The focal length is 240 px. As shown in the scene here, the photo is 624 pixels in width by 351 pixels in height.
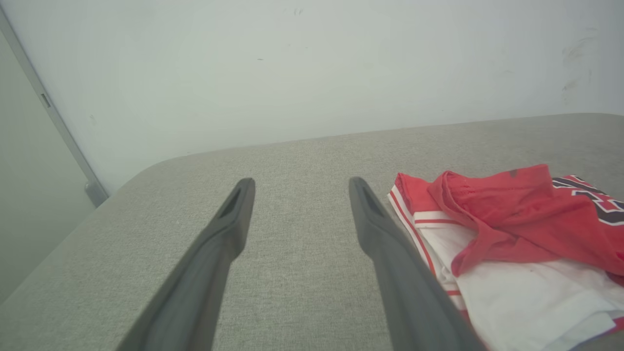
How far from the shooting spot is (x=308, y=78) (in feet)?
2.049

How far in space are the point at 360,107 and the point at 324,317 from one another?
0.566 meters

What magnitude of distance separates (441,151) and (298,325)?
13.22 inches

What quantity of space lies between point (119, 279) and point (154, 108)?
1.811 feet

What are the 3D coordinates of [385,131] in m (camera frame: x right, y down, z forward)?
(0.154, -0.076, 0.504)

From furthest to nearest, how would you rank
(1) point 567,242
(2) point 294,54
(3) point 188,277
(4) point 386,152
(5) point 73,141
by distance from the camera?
1. (5) point 73,141
2. (2) point 294,54
3. (4) point 386,152
4. (1) point 567,242
5. (3) point 188,277

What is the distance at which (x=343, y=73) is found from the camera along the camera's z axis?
2.034ft

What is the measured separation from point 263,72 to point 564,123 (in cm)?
66.8

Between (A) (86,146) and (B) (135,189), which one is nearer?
(B) (135,189)

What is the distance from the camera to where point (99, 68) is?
0.598 m

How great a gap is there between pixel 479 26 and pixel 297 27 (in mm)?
451

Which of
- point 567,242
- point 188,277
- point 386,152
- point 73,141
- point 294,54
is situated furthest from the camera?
point 73,141

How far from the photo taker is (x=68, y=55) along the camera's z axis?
0.578m

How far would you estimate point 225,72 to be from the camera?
0.614 meters

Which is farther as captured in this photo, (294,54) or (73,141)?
(73,141)

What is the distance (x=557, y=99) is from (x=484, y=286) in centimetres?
79.6

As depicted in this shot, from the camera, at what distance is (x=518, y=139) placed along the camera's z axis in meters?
0.402

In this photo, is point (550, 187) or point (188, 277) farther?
point (550, 187)

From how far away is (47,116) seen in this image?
0.619 meters

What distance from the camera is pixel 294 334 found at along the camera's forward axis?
18.9cm

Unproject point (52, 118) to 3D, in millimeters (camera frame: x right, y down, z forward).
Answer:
(-735, -137, 631)

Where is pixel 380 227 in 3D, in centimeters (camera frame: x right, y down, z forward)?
(2.2, 1.9, 7.7)

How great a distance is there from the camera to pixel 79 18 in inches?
21.24
